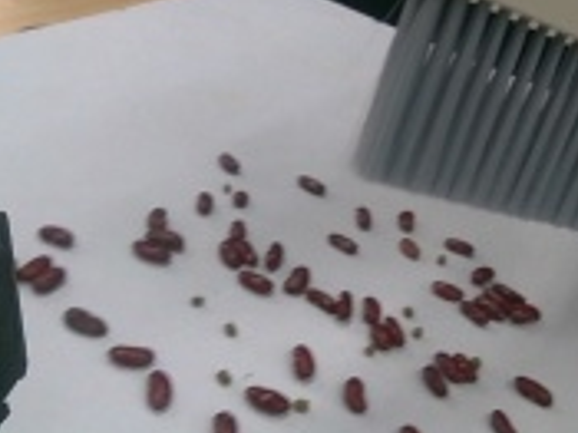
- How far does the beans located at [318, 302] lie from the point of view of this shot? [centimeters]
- About 30.9 cm.
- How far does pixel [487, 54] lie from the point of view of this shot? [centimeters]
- About 23.8 cm.
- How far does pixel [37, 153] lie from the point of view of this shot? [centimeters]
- About 36.1 cm.
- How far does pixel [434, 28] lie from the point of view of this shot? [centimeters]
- About 23.0 cm.
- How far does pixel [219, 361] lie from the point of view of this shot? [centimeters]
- About 27.2 cm.
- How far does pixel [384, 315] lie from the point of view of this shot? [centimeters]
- About 31.5 cm.
